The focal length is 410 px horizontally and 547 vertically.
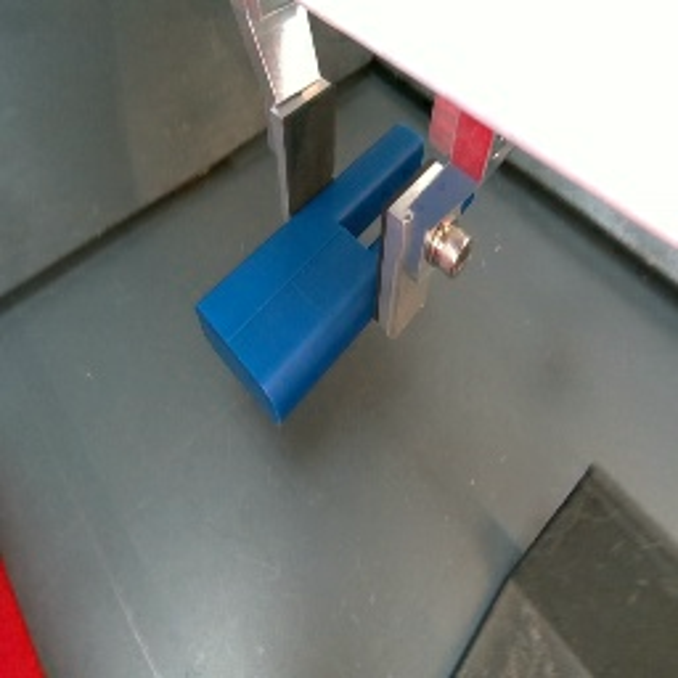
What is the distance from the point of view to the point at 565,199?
22.4cm

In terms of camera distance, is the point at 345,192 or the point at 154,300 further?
the point at 154,300

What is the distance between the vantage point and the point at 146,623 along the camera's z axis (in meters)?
0.137

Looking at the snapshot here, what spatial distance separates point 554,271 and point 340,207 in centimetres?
13.5

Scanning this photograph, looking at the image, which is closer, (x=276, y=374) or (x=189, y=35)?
(x=276, y=374)

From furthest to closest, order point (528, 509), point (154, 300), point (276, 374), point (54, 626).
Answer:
point (154, 300), point (528, 509), point (54, 626), point (276, 374)

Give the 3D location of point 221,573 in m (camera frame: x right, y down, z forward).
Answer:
(-0.039, 0.062, 0.145)

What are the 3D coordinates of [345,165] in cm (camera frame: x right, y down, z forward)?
(0.9, -7.7, 24.5)

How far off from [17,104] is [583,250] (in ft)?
0.926

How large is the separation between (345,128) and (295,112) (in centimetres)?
14.4

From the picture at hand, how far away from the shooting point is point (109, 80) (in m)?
0.198

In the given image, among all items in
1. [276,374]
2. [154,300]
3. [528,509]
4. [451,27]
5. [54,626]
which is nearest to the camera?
[451,27]

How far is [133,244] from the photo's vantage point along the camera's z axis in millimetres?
210

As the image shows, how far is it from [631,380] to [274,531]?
16.8 cm

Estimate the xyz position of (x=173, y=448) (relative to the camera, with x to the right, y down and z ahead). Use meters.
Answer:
(-0.063, 0.033, 0.164)

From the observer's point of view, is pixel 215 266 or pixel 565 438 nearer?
pixel 565 438

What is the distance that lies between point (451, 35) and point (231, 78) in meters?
0.193

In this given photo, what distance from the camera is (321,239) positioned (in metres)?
0.137

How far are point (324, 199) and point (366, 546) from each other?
0.314ft

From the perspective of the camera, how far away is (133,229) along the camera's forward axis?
8.46 inches

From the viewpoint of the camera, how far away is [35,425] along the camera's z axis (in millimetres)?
166

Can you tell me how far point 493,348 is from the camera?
193 millimetres

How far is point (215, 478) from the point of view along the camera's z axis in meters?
0.160
